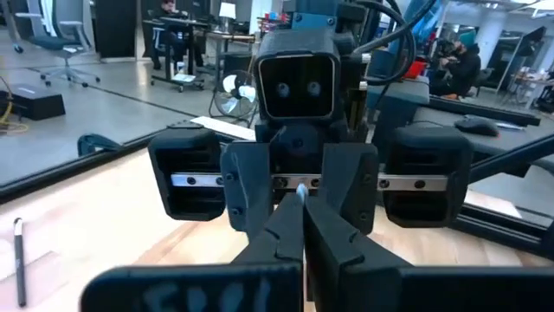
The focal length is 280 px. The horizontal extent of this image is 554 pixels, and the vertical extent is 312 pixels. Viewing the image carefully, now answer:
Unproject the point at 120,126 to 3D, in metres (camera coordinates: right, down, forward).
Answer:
(-1.499, -0.306, 2.630)

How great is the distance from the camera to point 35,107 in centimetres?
247.3

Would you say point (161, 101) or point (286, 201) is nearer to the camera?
point (286, 201)

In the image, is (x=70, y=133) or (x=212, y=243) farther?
(x=70, y=133)

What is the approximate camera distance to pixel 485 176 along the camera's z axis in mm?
403

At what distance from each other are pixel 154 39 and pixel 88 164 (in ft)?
14.306

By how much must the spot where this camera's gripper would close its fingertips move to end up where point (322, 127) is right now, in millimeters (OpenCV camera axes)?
(16, -38, 63)

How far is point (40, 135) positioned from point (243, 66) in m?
2.186

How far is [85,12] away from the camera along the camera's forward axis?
3530 millimetres

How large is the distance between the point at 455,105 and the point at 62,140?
8.723ft

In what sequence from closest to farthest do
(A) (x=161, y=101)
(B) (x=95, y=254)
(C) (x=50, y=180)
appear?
(B) (x=95, y=254) < (C) (x=50, y=180) < (A) (x=161, y=101)

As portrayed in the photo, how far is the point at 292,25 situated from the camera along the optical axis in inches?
8.32

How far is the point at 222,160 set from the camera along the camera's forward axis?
0.158 m

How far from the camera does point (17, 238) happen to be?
314 millimetres

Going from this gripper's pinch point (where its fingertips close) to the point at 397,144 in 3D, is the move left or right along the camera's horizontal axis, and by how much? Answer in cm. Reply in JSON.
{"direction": "right", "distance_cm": 5.7}

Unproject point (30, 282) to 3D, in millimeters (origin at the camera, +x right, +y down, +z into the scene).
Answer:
(-244, 121, 273)

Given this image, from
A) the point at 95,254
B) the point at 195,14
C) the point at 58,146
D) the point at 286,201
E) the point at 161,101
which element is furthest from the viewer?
the point at 195,14

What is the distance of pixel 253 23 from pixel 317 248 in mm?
4690

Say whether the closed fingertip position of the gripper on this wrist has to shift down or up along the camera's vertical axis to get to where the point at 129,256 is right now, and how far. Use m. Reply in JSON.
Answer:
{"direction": "down", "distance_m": 0.093}

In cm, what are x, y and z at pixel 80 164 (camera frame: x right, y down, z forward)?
(-32.4, 0.9, 45.1)

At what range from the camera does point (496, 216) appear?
18.56 inches

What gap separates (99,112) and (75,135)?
2.019 feet

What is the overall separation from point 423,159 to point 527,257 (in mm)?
405

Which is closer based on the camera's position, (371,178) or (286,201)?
(286,201)

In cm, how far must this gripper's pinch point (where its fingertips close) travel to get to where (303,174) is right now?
6.5

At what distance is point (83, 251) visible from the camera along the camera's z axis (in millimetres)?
314

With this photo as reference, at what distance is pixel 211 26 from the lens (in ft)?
13.221
